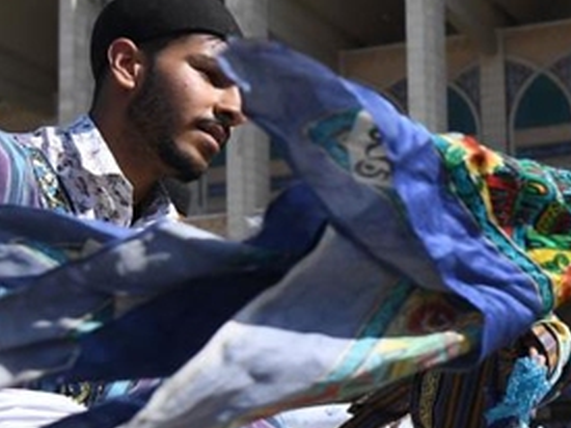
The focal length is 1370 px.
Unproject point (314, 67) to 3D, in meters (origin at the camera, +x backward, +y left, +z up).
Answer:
(-1.08, -0.02, 0.11)

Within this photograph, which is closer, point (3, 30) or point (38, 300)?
point (38, 300)

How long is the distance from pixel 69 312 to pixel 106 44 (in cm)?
116

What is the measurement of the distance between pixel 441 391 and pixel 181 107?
1884mm

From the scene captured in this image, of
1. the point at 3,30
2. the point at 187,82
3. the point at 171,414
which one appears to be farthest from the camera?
the point at 3,30

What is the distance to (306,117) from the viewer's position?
3.57 ft

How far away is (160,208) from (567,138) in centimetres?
2405

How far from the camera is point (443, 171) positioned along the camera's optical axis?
114 cm

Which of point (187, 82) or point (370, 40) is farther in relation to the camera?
point (370, 40)

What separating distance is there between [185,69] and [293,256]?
1.07 metres

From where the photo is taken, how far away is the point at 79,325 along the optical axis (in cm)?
107

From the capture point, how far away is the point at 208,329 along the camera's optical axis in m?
1.09

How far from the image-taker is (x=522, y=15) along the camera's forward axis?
2786 cm

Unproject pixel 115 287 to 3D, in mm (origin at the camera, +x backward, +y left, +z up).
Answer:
(-1076, 133, -58)

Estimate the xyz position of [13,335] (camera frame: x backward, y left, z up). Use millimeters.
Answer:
(-1055, 209, -94)

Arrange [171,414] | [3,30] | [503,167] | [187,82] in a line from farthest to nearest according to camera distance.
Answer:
[3,30] → [187,82] → [503,167] → [171,414]

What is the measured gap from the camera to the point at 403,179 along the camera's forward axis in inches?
42.9

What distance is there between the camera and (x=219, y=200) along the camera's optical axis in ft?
88.3

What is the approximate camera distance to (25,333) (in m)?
1.06

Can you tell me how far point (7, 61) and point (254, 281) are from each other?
29.2m

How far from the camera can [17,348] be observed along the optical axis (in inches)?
41.6

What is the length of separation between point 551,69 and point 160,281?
1016 inches

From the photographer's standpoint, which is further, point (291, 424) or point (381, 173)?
point (291, 424)
